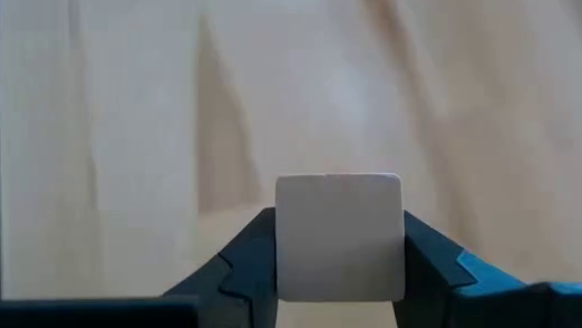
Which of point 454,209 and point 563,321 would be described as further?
point 454,209

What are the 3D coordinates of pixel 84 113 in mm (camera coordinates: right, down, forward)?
(-107, -26, 187)

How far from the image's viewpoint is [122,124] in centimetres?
18.4

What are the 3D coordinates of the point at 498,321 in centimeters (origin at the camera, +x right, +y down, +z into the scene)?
(2.9, 2.2, 4.9)

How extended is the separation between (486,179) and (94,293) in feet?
0.607

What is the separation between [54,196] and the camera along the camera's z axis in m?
0.176

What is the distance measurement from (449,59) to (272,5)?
0.321 ft

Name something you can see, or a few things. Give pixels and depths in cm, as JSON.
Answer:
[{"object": "tan block", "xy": [338, 237], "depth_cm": 8.4}]

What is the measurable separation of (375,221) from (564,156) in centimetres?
13.4

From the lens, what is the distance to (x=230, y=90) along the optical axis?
0.185 metres

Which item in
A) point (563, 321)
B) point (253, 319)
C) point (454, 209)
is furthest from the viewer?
point (454, 209)

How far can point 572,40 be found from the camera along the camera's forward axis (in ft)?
0.586

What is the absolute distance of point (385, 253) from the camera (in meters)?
0.082

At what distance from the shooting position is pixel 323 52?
0.188 m

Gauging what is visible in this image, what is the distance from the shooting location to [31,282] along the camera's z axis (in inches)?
6.55

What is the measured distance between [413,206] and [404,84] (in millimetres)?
61

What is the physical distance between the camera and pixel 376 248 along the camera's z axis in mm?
83
